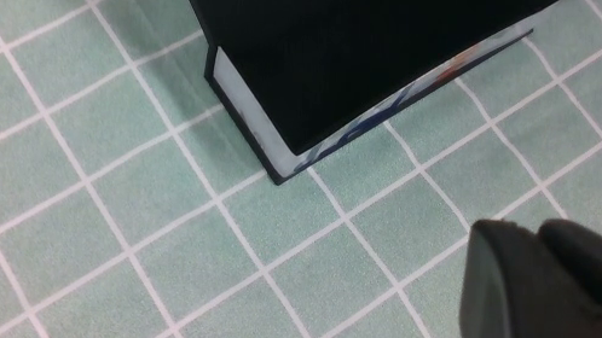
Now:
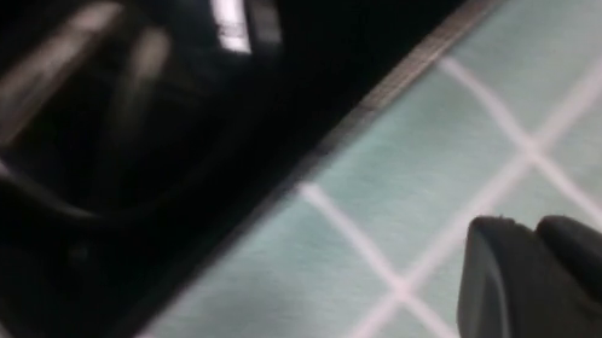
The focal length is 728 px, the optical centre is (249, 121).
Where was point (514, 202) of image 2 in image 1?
[480, 143]
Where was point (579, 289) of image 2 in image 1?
on the gripper
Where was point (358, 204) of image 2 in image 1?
[408, 133]
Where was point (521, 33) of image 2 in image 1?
[495, 72]
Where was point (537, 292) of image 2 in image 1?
on the gripper
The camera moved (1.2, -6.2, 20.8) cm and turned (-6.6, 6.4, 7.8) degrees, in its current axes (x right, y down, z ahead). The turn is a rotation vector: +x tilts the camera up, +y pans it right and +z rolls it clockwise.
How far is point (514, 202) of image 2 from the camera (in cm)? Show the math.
Same point in image 1: (480, 143)
Lens distortion: small
Without the rotation = (480, 143) rotated by (6.6, -6.4, -7.8) degrees = (390, 34)
Parallax in y = 34 - 202 = -168 px
Pixels from centre = 34 - 121 = -87 px
Depth = (focal length × move down - pixels from centre × move ahead) / parallax = (728 × (-6.2) - (-87) × 20.8) / (-168) = (-4513.6 - (-1809.6)) / (-168) = -2704 / (-168) = 16.1 cm
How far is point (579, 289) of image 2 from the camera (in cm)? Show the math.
Same point in image 1: it moves with the camera, so can't triangulate
Depth by eye ≈ 7.5 cm
